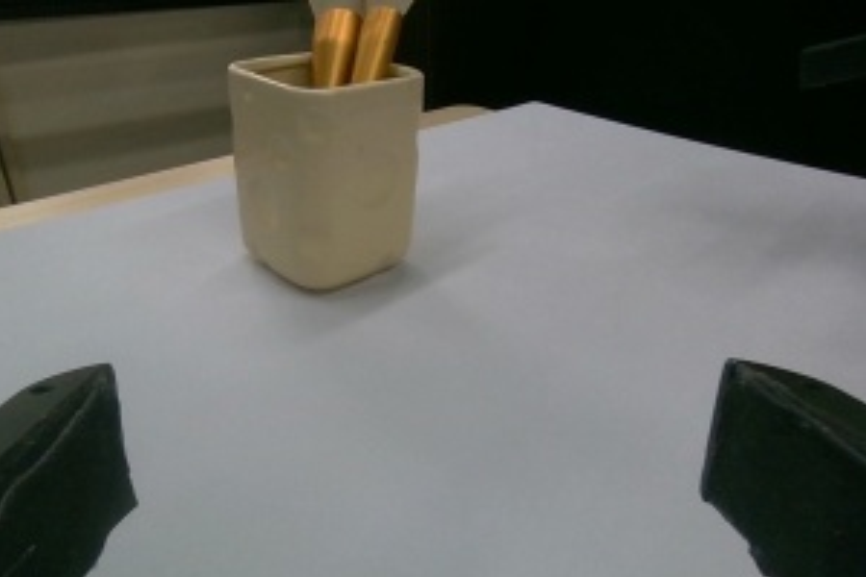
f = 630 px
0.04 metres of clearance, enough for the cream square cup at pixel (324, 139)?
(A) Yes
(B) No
(B) No

